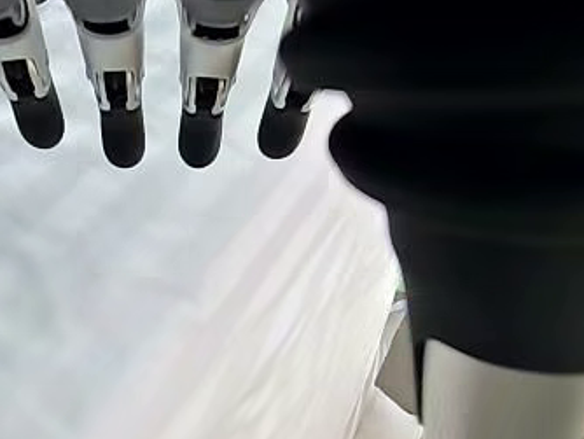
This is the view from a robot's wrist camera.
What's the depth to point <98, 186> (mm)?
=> The camera is 307 millimeters from point <98, 186>.
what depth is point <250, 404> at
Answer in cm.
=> I'd estimate 38.5 centimeters.
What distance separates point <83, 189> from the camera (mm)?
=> Looks like 303 millimeters.
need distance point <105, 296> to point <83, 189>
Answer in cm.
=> About 7.2 centimeters, straight-line.
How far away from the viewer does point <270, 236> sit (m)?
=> The depth is 0.349 meters.
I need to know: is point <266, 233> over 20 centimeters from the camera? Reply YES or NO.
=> YES
